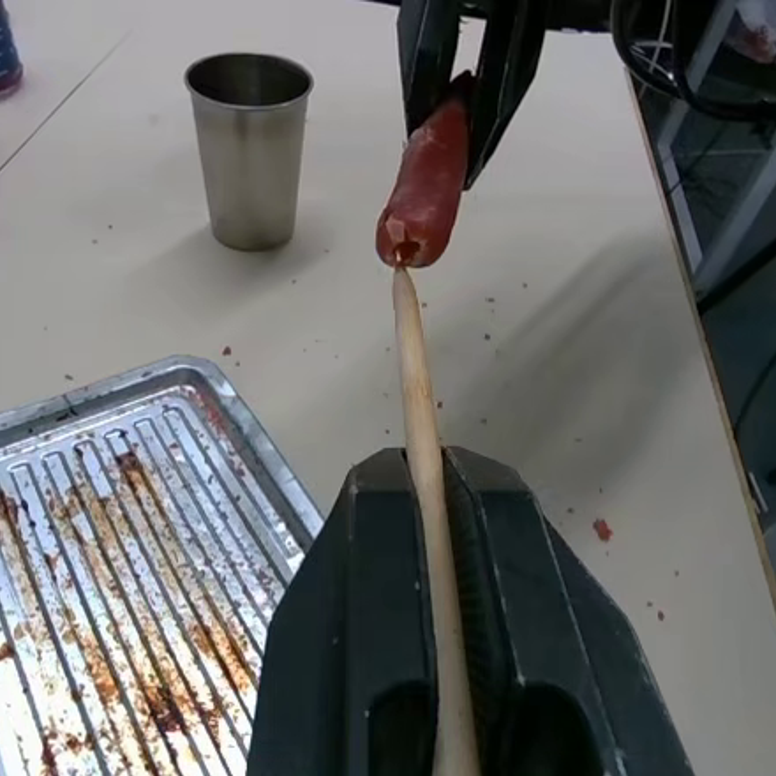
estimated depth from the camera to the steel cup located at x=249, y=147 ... 334 millimeters
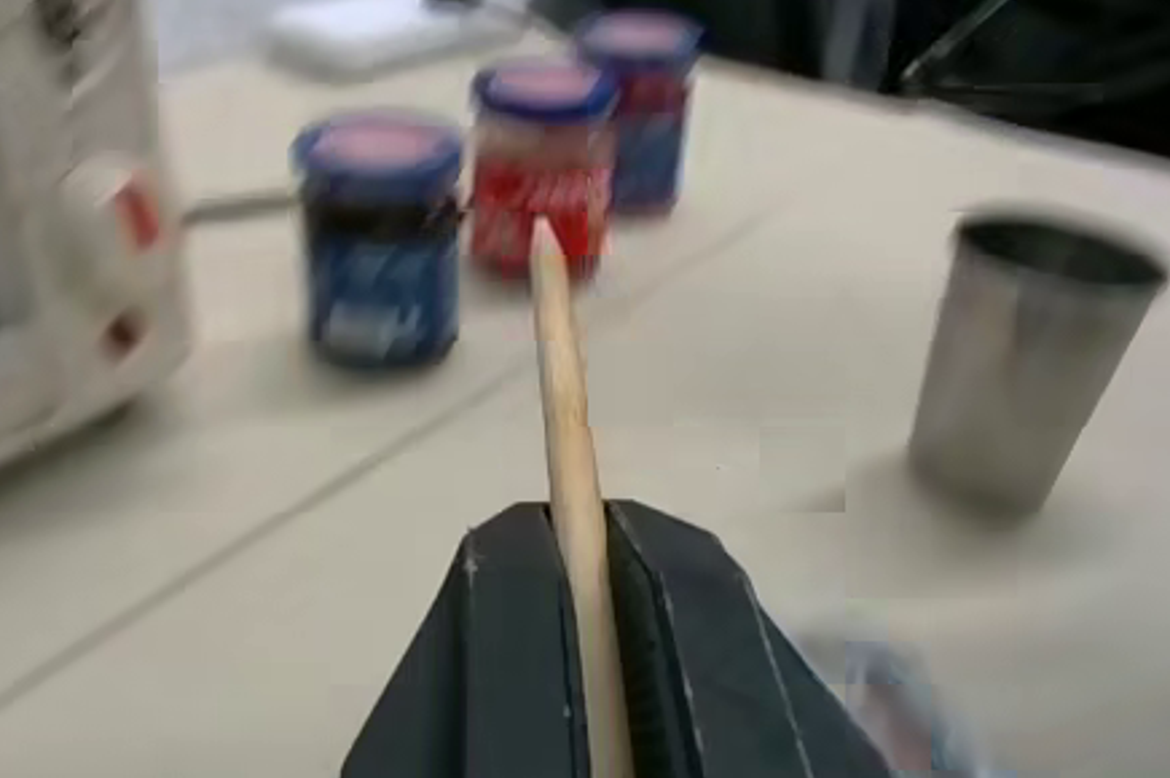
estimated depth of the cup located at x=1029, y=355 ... 313 millimeters
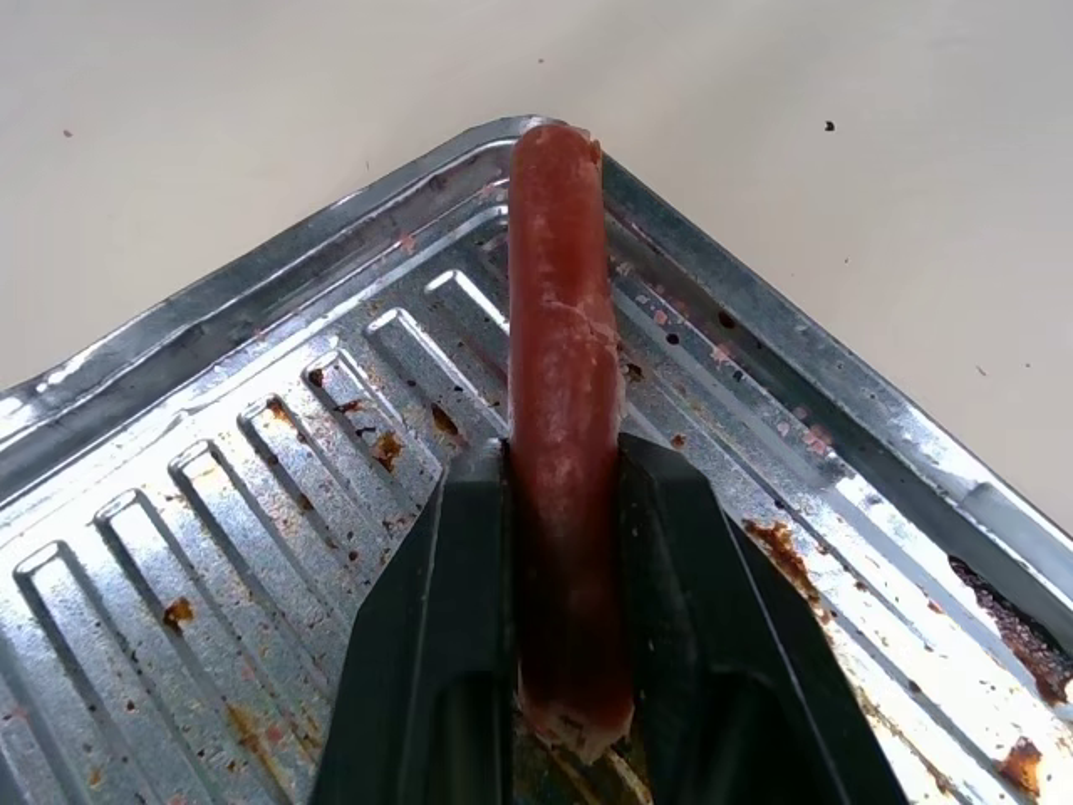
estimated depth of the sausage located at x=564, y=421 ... 87 millimeters
